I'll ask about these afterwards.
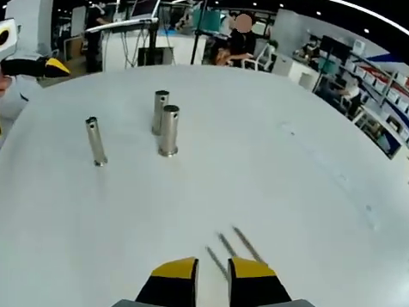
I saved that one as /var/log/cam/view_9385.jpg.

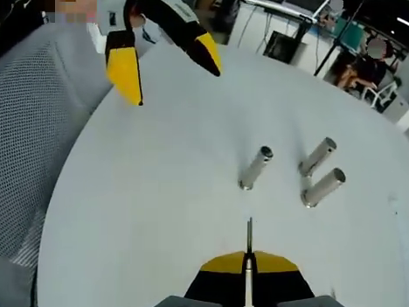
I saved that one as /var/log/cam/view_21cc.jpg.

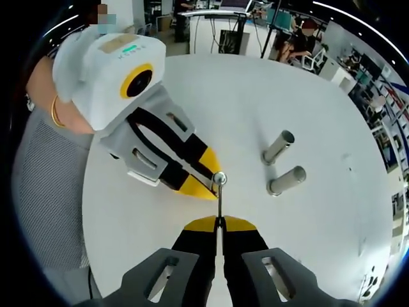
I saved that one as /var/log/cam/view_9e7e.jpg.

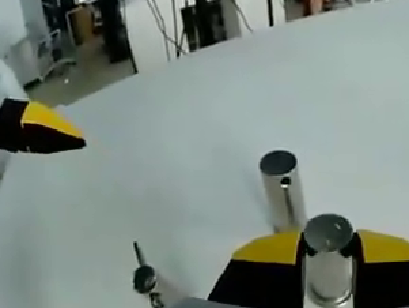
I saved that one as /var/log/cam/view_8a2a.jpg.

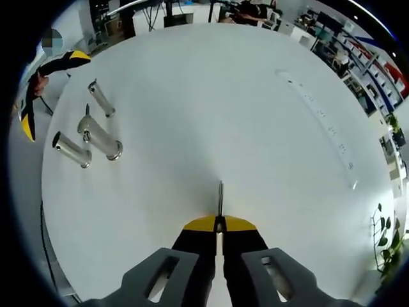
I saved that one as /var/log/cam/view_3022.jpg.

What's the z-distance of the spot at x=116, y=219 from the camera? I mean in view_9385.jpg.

Depth: 15.2 centimeters.

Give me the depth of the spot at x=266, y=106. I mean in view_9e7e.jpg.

26.3 centimeters, roughly.

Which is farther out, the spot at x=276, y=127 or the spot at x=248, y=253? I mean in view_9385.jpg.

It's the spot at x=276, y=127.

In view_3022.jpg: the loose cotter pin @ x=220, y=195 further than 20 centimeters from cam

No

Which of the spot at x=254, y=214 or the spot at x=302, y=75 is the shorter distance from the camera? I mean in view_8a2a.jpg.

Pretty sure it's the spot at x=254, y=214.

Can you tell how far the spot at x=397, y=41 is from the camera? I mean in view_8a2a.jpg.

35.7 centimeters, roughly.

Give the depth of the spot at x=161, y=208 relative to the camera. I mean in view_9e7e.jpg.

It's 15.9 centimeters away.

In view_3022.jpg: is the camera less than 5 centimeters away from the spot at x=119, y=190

No

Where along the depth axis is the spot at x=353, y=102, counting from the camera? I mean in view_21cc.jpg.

Around 48.2 centimeters.

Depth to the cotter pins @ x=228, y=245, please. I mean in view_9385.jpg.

Close to 15.4 centimeters.

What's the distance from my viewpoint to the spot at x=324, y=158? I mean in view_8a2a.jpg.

The camera is 22.1 centimeters from the spot at x=324, y=158.

